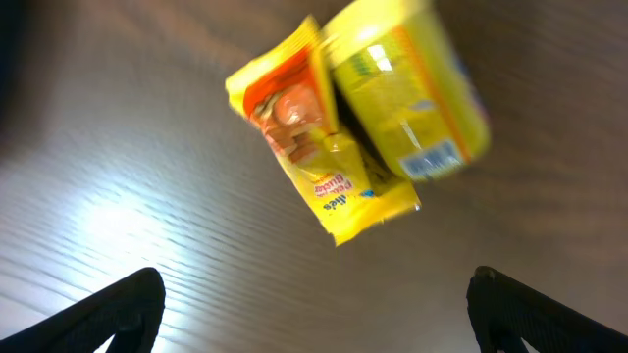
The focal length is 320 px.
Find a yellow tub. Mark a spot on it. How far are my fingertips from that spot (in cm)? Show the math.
Where the fingertips would meet: at (310, 291), depth ≈ 9.5 cm
Yellow tub: at (406, 88), depth ≈ 14.5 cm
Ahead = object depth − fingertip depth = 14.5 − 9.5 = 5.0 cm
Right of the fingertips ≈ 4.4 cm
Down from the fingertips ≈ -7.4 cm
Total distance = √(ahead² + right² + down²) = √(5.0² + 4.4² + (-7.4)²) = 10.0 cm
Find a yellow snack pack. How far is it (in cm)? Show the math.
Position in the image: (354, 195)
Edges: (267, 53), (368, 226)
Size in pixels = √((368 − 267)² + (226 − 53)²) = 200 px
True size ≈ 10.7 cm
Depth = focal length × true size ÷ size in pixels = 320 × 10.7 ÷ 200 = 17.1 cm
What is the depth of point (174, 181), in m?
0.192
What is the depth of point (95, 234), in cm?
19.1
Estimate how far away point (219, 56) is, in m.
0.184
